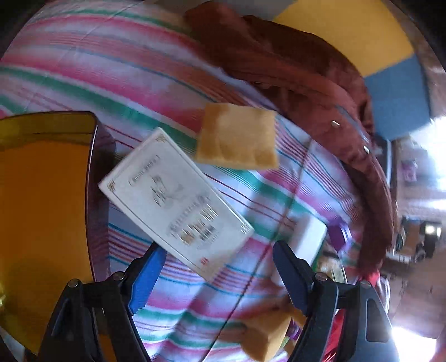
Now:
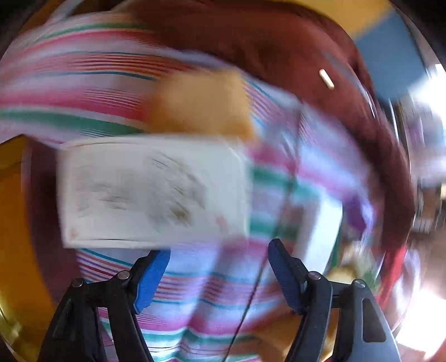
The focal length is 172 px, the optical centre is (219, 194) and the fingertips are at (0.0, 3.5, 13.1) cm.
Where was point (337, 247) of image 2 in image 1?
[317, 257]
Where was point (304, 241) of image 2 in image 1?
[293, 247]
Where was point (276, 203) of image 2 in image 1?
[277, 213]
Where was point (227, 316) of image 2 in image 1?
[224, 301]
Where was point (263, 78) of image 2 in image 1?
[287, 116]
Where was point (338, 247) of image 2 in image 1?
[318, 257]
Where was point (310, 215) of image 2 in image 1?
[301, 227]
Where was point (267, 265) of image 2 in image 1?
[262, 261]
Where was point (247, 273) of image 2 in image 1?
[247, 265]
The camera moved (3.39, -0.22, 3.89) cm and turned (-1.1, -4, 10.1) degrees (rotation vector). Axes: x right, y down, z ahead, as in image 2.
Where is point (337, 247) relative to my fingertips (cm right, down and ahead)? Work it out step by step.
Same point in image 1: (317, 257)
Lens distortion: too large to triangulate
Depth ≈ 18.2 cm
Right of the camera ≈ 15.7 cm
Down from the camera ≈ 7.0 cm
From the fingertips = (right, down, depth) - fingertips = (15.7, 7.0, 18.2) - (0.0, 3.5, 13.1) = (15.7, 3.5, 5.1) cm
Is that point where the fingertips would close? no
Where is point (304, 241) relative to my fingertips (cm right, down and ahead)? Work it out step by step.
Same point in image 1: (293, 247)
Lens distortion: too large to triangulate
Depth ≈ 14.4 cm
Right of the camera ≈ 8.0 cm
Down from the camera ≈ 4.4 cm
From the fingertips = (right, down, depth) - fingertips = (8.0, 4.4, 14.4) - (0.0, 3.5, 13.1) = (8.0, 0.9, 1.3) cm
Is that point where the fingertips would close? no
